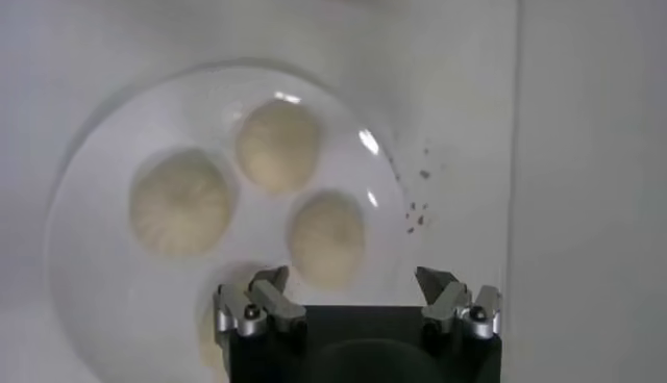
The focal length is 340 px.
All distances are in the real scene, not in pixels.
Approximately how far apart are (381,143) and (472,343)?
0.823ft

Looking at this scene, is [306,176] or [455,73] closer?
[306,176]

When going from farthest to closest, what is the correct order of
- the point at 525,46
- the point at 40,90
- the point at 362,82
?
1. the point at 525,46
2. the point at 362,82
3. the point at 40,90

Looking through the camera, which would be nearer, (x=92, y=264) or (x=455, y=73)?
(x=92, y=264)

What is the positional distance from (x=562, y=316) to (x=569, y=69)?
1.073 feet

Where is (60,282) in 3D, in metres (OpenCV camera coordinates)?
(-0.222, 0.072, 0.271)

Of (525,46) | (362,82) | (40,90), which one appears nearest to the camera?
(40,90)

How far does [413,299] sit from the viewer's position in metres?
0.387

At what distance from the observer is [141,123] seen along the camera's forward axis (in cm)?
27.9

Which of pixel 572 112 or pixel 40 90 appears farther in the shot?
pixel 572 112

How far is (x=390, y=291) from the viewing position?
376 millimetres

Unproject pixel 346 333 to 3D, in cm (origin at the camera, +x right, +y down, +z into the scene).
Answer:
(0.4, 6.0, 14.5)

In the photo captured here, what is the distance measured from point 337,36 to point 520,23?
0.256 m

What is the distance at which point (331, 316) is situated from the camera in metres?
0.157

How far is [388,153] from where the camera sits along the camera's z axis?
36.7cm

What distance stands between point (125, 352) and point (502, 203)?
0.431 m

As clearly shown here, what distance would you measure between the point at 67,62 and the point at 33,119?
0.170 ft

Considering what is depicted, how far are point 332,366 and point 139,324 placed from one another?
23.8 cm

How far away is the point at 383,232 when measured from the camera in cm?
37.1

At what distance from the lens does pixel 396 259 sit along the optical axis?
37.8 centimetres

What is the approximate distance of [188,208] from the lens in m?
0.301

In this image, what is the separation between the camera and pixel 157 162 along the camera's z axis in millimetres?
290

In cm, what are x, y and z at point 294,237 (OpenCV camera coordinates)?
(-4.2, 4.4, 33.7)
